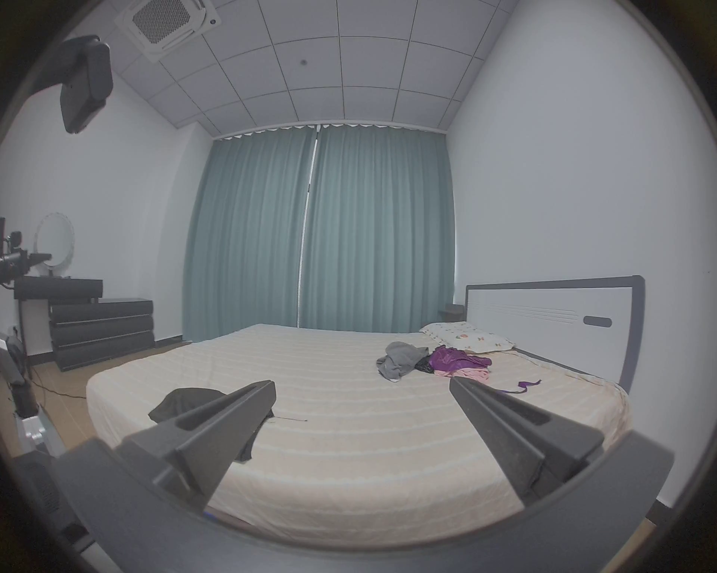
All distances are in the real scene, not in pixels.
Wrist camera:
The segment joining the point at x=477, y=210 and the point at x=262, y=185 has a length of 236 cm.
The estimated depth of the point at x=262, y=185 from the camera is 202 cm.
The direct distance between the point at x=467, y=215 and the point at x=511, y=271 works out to 85 cm.
